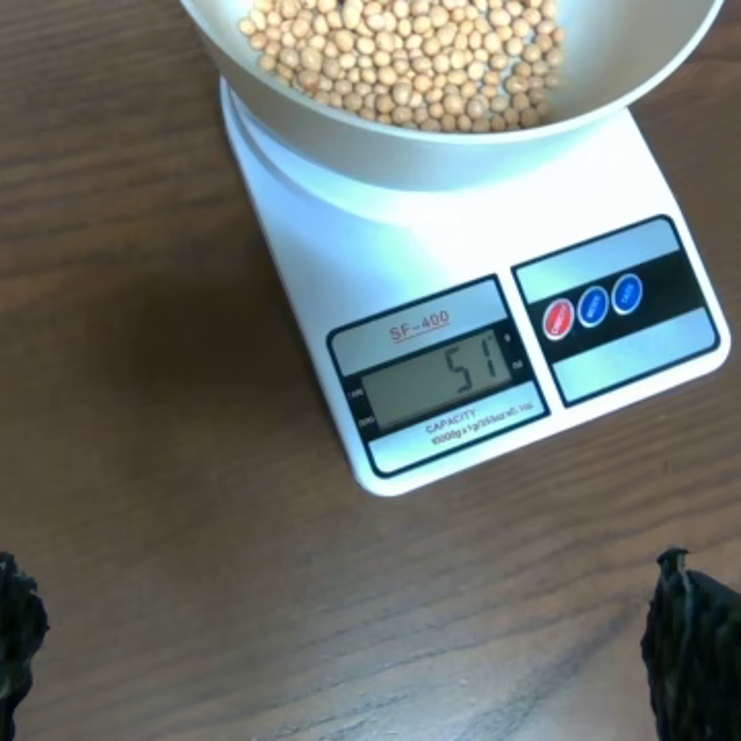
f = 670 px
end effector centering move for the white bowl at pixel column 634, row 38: right by 9.2 centimetres; up by 7.5 centimetres
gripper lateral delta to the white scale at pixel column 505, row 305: right by 5.7 centimetres
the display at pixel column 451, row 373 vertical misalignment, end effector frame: down by 3.4 centimetres
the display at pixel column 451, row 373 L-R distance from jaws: right by 3.7 centimetres
